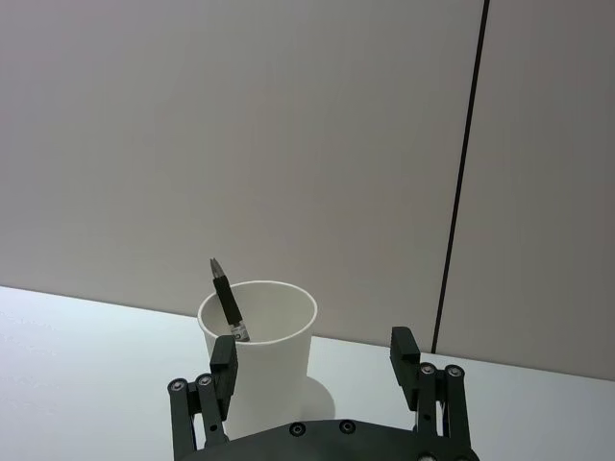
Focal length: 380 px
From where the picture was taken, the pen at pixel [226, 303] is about 29.6 cm away.
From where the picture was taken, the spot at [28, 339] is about 43.4 cm away.
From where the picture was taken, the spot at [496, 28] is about 29.7 cm away.
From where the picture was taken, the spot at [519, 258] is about 35.6 cm away.
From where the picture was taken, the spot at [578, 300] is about 35.5 cm away.
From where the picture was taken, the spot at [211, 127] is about 38.4 cm away.
